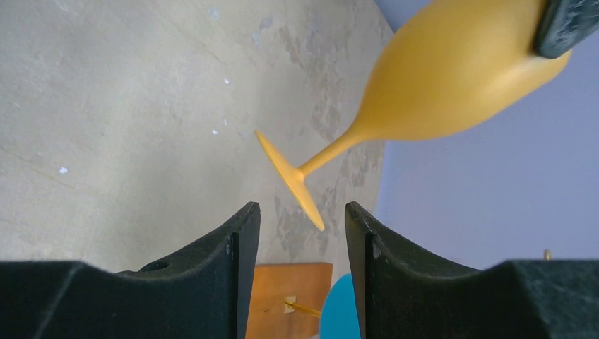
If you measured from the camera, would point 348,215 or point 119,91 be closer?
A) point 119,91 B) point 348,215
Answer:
B
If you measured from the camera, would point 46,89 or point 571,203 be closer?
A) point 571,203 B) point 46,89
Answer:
B
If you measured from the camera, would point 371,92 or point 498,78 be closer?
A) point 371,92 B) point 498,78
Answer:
B
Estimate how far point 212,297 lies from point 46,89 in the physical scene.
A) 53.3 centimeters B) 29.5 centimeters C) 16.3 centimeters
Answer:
B
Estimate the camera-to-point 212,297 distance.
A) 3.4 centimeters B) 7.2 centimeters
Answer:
B
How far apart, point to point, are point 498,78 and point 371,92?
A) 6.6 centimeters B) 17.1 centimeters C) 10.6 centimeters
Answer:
A
